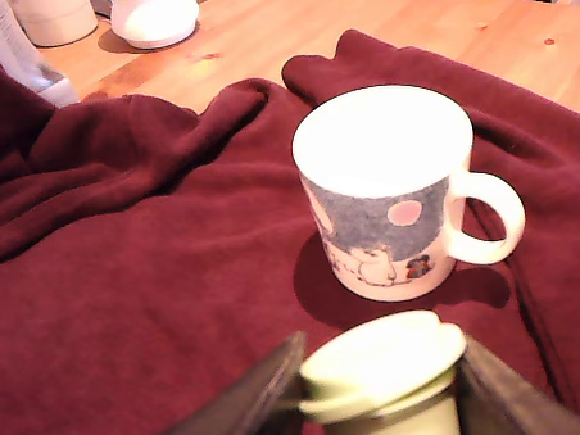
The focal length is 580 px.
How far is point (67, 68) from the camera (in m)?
0.55
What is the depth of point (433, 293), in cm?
29.7
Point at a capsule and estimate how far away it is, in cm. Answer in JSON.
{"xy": [388, 397], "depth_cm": 10.2}
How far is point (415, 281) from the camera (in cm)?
28.6
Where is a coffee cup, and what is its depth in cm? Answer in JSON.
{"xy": [388, 204], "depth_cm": 24.3}
